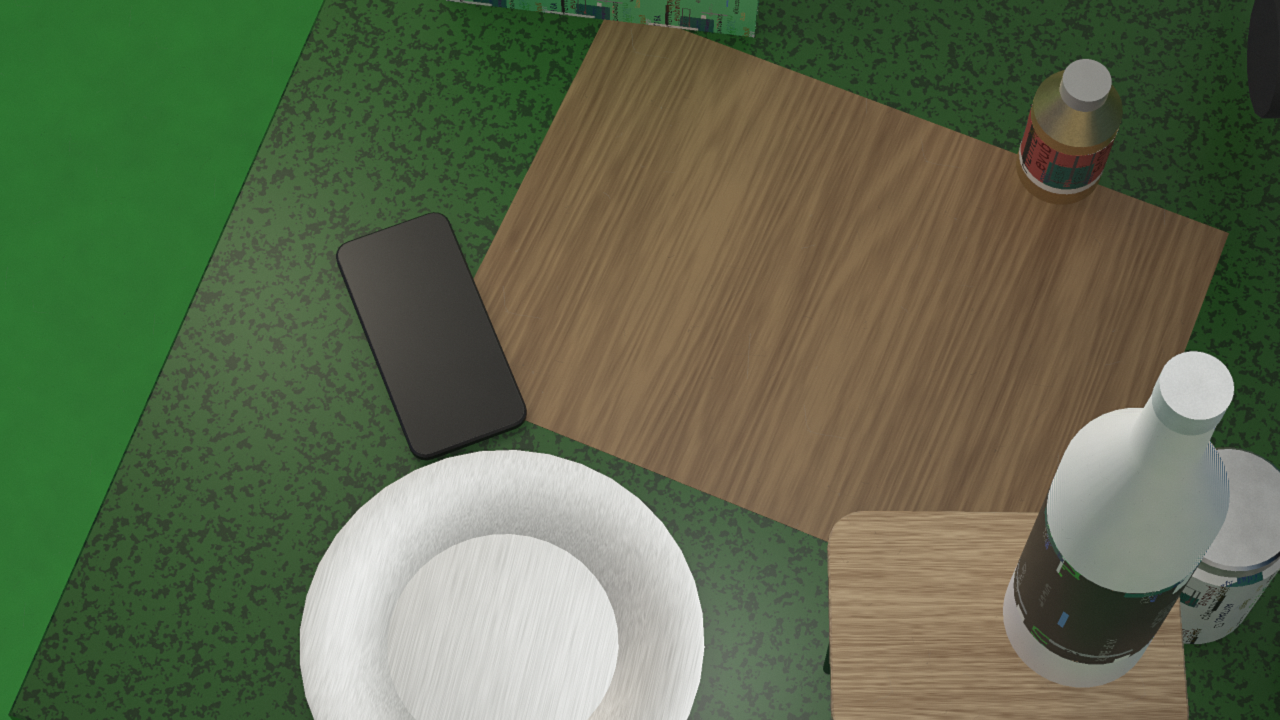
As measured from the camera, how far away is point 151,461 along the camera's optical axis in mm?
1613

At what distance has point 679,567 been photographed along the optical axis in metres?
1.57

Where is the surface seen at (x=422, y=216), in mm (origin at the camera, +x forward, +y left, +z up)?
(1672, 140, 93)

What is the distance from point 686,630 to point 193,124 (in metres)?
1.32

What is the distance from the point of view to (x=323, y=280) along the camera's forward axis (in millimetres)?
1663

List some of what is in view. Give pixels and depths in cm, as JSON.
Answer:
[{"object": "bottle", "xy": [1122, 529], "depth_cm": 112.6}]

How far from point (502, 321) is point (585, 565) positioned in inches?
6.85

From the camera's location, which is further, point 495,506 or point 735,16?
point 735,16

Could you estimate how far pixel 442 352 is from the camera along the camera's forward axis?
5.361 feet

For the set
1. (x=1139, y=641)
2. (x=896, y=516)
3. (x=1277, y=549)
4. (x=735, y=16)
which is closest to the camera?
(x=1139, y=641)

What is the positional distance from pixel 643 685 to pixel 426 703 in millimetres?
130

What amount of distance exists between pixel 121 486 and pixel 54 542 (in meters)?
0.95

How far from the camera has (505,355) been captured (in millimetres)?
1642

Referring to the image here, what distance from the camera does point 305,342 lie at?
164.6 centimetres

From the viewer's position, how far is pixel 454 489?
5.229 ft

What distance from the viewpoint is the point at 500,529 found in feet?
5.22

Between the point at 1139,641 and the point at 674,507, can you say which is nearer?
the point at 1139,641

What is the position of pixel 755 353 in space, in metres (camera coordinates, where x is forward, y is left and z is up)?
(1.644, -0.073, 0.004)
